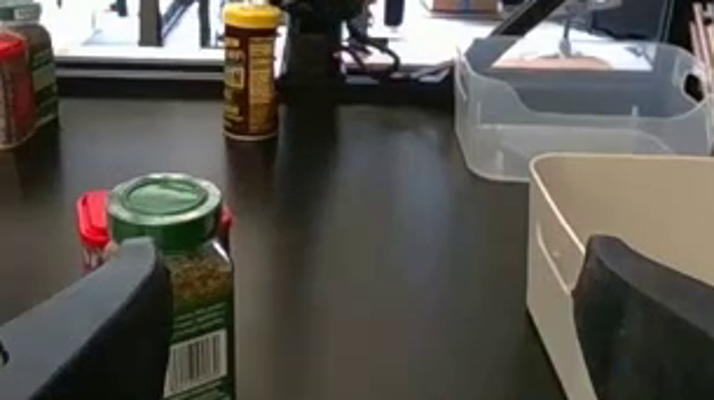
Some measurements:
the spot at (253, 139) camera distance	67.1 centimetres
the spot at (677, 293) → the spot at (378, 265) length	41.2 centimetres
the spot at (335, 204) camera distance	57.1 centimetres
estimated depth of the spot at (677, 293)	9.0 centimetres
further back: the spot at (378, 265) or the spot at (22, 389)	the spot at (378, 265)
distance camera to the spot at (101, 73)	77.5 centimetres
